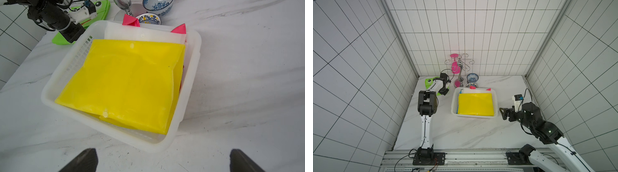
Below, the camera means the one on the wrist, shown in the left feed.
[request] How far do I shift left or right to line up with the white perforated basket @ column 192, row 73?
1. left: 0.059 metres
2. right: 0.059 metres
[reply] 2
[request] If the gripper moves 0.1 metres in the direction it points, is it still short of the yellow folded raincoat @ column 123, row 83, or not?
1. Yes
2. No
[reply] 1
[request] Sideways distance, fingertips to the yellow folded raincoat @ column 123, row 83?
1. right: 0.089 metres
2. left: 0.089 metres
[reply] 2
